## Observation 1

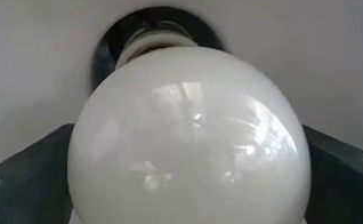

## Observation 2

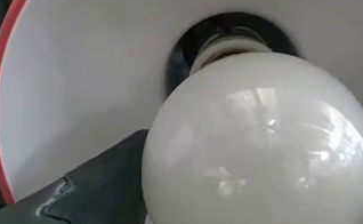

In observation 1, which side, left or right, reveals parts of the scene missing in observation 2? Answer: Right.
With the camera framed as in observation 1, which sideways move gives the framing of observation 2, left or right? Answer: Left.
